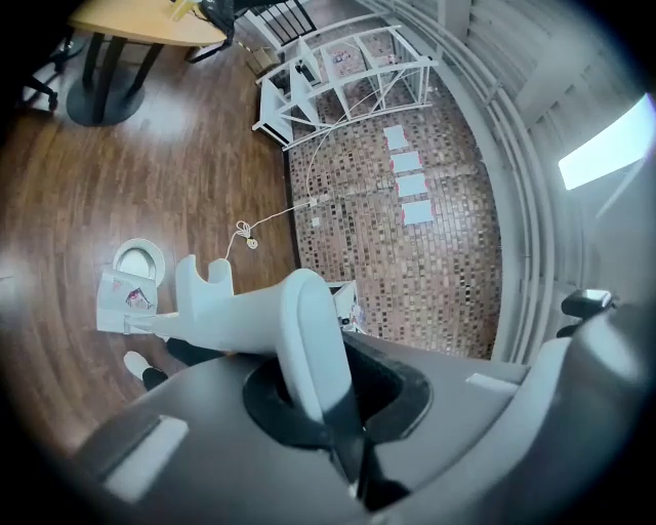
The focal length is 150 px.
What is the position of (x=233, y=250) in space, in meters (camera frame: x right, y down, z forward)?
(-0.778, -0.051, 1.140)

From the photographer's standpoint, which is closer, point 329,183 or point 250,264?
point 250,264

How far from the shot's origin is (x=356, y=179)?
1.572m

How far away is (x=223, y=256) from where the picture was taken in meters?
1.058

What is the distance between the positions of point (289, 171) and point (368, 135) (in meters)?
1.076

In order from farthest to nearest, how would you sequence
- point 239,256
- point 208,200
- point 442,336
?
point 442,336, point 239,256, point 208,200

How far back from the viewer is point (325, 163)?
1.679 m

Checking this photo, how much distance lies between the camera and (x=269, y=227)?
1560 mm

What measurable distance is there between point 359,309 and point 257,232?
52.05 inches

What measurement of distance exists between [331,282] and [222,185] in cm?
142.2

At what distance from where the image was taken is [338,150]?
5.270 ft

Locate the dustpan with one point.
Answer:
(115, 297)

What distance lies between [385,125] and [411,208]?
102.1cm

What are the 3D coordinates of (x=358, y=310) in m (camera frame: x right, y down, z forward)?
(0.315, 0.574, 1.600)

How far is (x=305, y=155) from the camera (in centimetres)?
176.1

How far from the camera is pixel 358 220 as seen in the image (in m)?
1.604

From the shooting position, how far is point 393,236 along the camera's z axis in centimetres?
148.7

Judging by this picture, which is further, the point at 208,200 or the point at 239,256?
the point at 239,256
